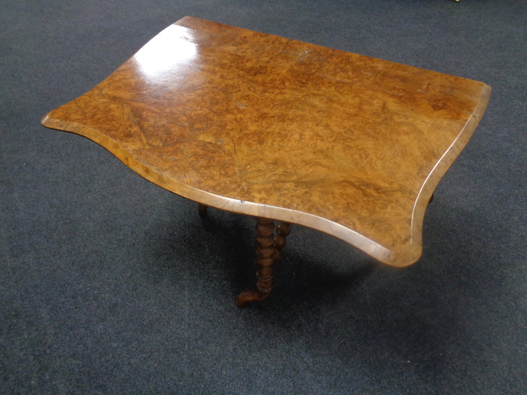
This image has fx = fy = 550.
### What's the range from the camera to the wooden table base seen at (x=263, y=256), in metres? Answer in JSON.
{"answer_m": 1.27}

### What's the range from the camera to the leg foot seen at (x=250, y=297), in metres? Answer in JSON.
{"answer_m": 1.37}

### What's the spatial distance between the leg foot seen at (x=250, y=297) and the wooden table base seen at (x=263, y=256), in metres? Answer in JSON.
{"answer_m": 0.15}

